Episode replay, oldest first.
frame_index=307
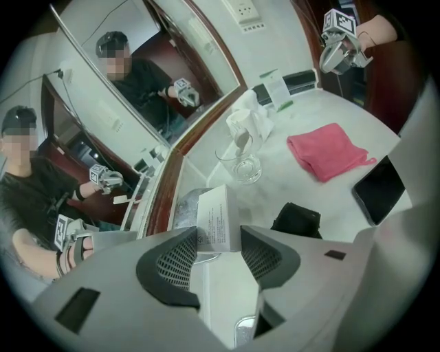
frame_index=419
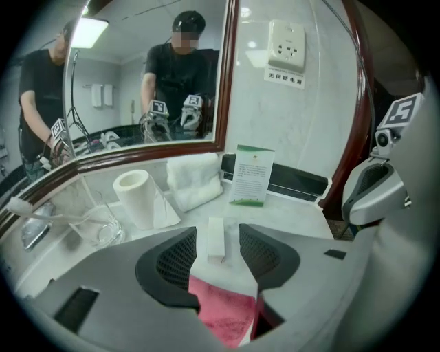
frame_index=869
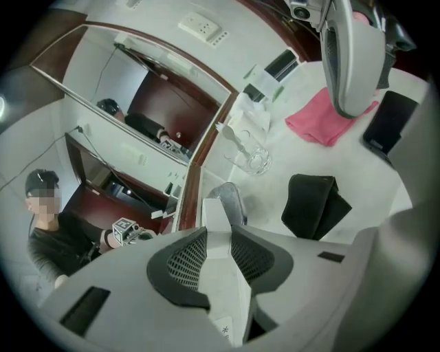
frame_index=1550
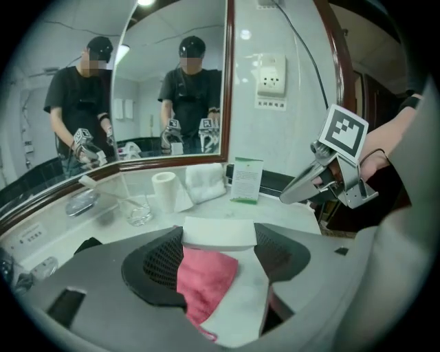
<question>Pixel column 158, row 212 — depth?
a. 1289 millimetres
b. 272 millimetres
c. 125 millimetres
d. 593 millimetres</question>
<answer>b.</answer>
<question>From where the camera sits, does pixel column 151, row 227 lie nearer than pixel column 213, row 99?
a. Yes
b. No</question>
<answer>a.</answer>
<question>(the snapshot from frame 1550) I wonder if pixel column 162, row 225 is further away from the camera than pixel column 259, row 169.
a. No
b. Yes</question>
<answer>a.</answer>
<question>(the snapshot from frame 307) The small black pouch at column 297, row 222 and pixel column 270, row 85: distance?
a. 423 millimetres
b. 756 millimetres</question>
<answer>a.</answer>
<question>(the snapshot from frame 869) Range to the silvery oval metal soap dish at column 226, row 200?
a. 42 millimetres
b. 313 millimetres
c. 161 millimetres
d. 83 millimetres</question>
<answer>c.</answer>
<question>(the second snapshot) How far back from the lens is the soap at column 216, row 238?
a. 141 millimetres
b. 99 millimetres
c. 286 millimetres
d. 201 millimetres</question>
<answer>a.</answer>
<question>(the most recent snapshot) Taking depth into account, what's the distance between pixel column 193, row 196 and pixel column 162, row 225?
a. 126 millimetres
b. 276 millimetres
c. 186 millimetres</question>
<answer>a.</answer>
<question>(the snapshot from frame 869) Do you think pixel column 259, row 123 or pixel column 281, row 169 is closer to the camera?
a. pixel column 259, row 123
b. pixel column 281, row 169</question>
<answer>b.</answer>
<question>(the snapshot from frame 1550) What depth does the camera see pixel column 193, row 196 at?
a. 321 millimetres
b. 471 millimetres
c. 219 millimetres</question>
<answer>a.</answer>
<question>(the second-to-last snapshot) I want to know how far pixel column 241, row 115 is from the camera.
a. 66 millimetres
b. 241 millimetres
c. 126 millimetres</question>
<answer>b.</answer>
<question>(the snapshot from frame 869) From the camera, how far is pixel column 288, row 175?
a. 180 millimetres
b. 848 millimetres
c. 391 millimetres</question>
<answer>a.</answer>
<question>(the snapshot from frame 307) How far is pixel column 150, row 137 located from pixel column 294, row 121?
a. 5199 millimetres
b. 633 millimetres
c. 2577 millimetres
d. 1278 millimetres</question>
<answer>b.</answer>
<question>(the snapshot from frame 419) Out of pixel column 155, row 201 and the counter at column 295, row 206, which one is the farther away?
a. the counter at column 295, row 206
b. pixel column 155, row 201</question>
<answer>a.</answer>
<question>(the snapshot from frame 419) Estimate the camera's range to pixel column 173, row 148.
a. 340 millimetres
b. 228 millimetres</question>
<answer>b.</answer>
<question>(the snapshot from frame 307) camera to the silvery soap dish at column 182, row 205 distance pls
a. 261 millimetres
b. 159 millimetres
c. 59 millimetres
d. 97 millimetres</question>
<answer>b.</answer>
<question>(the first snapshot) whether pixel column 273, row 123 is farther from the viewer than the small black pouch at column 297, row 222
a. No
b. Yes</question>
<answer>b.</answer>
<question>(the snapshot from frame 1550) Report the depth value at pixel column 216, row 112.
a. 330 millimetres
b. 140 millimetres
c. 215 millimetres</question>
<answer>a.</answer>
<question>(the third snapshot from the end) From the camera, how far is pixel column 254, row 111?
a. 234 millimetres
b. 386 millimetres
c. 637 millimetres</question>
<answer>a.</answer>
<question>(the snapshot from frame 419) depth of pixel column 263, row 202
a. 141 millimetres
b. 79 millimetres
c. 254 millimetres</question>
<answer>c.</answer>
